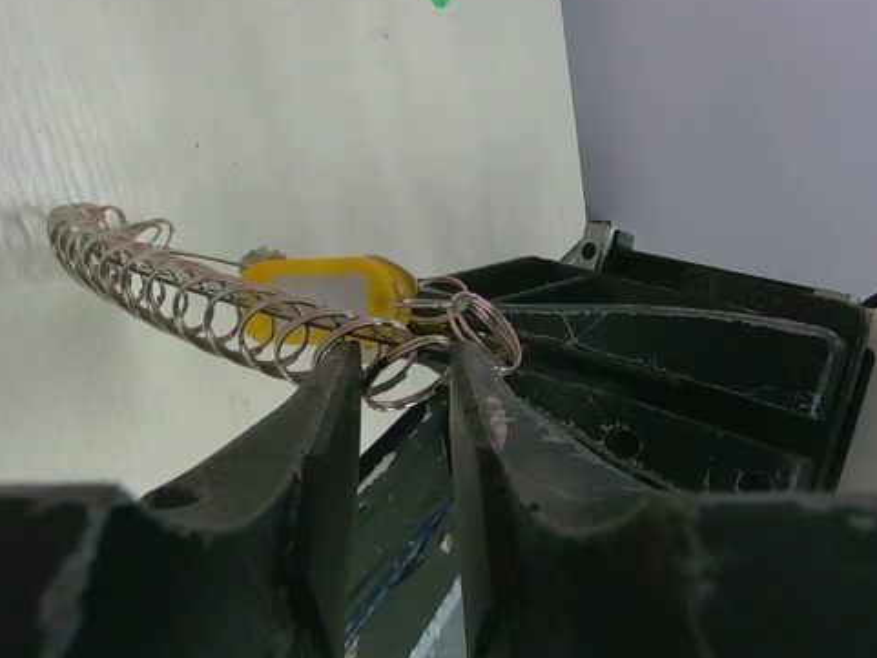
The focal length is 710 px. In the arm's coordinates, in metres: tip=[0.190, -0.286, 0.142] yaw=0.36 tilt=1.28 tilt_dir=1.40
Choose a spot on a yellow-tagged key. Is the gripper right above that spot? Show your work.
Yellow-tagged key: at (360, 283)
Spot straight below the gripper: (28, 350)
Gap right in the image: about 0.020 m
Gap up in the image: about 0.017 m
Image right, in the arm's axes = (cos(yaw), sin(yaw)) = (cos(0.36), sin(0.36)) = (0.936, 0.352)
Image up, in the arm's axes = (-sin(yaw), cos(yaw)) = (-0.352, 0.936)
Move = gap right * image right + gap up * image up = 0.020 * (0.936, 0.352) + 0.017 * (-0.352, 0.936) = (0.013, 0.023) m
New position = tip + move = (0.190, -0.286) + (0.013, 0.023) = (0.203, -0.263) m
Distance to move = sqrt(0.013^2 + 0.023^2) = 0.026 m
Lined up (within 0.02 m)? 0.026 >= 0.02, so no
